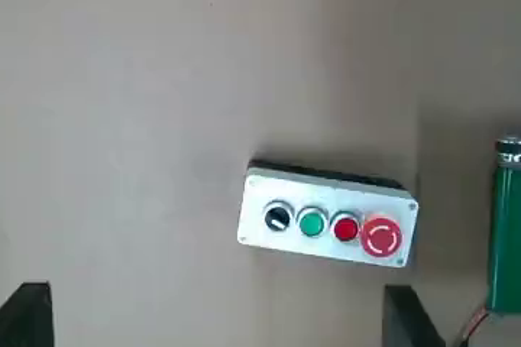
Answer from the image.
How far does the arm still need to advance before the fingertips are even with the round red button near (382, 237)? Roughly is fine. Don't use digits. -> three hundred sixty-four millimetres
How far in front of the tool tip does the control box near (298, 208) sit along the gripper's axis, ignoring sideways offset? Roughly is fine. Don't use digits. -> three hundred eighty-two millimetres
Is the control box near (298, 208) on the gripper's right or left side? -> right
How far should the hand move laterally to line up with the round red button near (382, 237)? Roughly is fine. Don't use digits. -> one hundred twenty-six millimetres to the right
